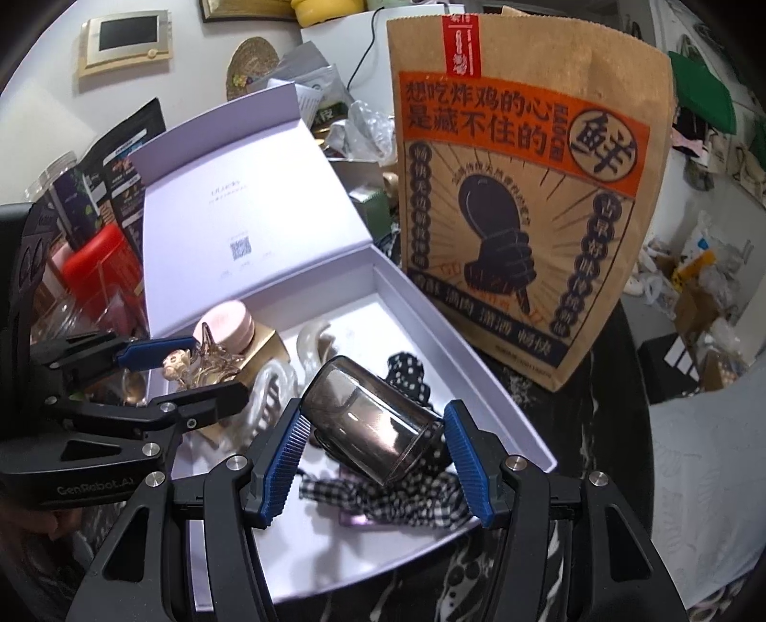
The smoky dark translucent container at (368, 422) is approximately 0.029 metres in width.
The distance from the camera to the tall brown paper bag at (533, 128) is 0.102 metres.
